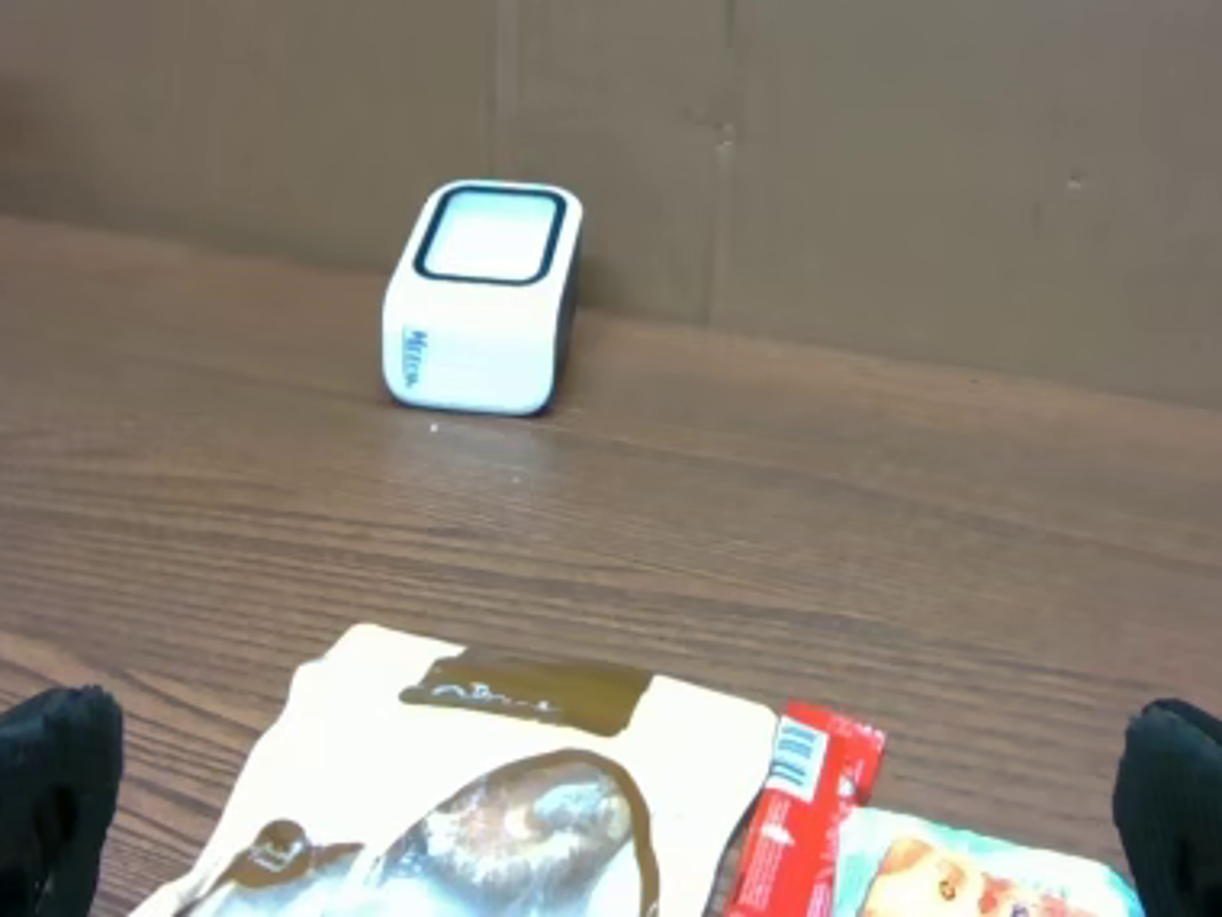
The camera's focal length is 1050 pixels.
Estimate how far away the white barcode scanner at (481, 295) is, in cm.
52.8
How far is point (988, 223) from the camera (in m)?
0.57
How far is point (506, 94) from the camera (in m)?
0.64
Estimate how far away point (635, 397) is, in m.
0.56
